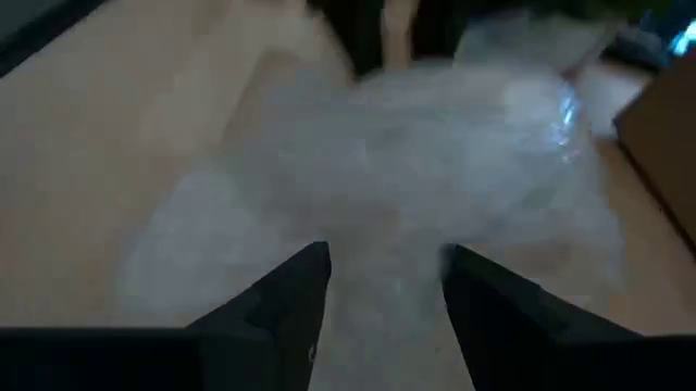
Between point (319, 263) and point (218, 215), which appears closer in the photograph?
point (319, 263)

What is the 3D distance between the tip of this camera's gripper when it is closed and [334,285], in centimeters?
6.9

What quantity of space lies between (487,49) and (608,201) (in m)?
0.183

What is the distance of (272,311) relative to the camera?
0.063 m

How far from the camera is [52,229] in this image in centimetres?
15.1

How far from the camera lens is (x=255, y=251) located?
0.173 meters

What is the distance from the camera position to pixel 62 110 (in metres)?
0.196

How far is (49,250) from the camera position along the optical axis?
0.477 feet

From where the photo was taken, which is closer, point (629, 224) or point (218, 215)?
point (218, 215)

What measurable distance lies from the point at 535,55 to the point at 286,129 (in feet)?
0.924

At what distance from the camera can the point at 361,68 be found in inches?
7.51

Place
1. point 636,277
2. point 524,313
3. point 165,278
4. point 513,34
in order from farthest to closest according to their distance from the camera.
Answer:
point 513,34, point 636,277, point 165,278, point 524,313

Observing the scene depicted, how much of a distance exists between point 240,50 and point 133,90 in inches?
3.80

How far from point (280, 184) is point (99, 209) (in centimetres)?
8.8

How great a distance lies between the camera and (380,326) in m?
0.163

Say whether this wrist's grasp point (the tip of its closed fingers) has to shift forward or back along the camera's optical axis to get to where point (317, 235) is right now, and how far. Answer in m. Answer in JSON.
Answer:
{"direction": "forward", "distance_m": 0.078}

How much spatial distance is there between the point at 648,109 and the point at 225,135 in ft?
1.109

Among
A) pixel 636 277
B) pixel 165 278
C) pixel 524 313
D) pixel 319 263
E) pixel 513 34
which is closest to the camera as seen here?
pixel 524 313

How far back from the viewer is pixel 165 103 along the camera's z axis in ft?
0.730

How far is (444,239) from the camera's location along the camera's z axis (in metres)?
0.204

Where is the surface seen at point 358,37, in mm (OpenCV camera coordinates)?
(5, -84, 185)

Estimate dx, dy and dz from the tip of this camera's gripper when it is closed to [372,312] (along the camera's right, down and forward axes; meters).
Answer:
(0.000, 0.036, 0.057)

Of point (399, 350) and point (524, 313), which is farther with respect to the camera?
point (399, 350)

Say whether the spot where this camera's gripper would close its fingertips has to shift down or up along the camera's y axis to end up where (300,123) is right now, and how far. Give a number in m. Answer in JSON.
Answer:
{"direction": "up", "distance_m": 0.069}

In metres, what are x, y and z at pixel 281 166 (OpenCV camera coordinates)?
(-0.041, -0.018, 0.214)

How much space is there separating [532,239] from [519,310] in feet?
0.604

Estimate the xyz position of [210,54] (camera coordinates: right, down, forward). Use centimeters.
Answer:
(-10.7, -11.0, 27.2)
